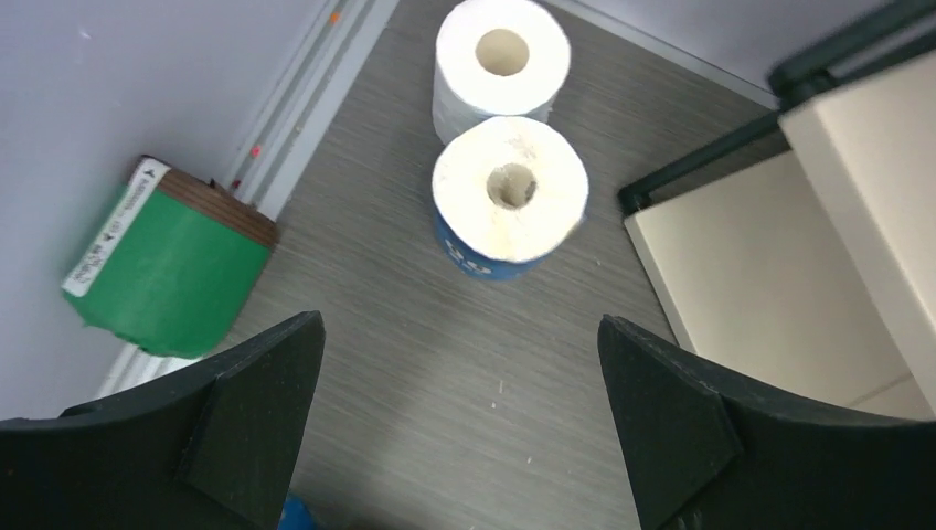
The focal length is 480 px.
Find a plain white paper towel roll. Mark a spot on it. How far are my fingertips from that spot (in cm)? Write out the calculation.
Where the fingertips would meet: at (457, 325), depth ≈ 14.9 cm
Plain white paper towel roll: at (501, 43), depth ≈ 37.0 cm
Ahead = object depth - fingertip depth = 37.0 - 14.9 = 22.1 cm
Right of the fingertips ≈ 2.9 cm
Down from the fingertips ≈ -19.2 cm
Straight-line distance = sqrt(ahead^2 + right^2 + down^2) = sqrt(22.1^2 + 2.9^2 + (-19.2)^2) = 29.4 cm
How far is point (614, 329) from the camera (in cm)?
13.6
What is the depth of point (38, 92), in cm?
26.0
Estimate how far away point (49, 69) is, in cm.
25.9
